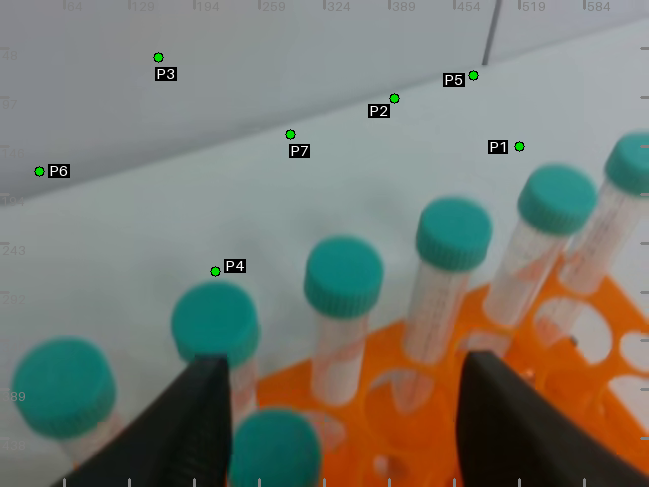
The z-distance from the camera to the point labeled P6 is 40.2 cm.
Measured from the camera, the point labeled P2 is 46.9 cm away.
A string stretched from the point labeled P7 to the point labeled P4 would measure 13.2 cm.
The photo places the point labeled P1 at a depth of 42.7 cm.
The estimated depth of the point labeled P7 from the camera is 43.9 cm.
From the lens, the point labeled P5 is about 49.0 cm away.
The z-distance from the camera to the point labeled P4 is 35.5 cm.
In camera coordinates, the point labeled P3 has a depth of 38.2 cm.
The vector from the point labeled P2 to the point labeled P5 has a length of 7.1 cm.
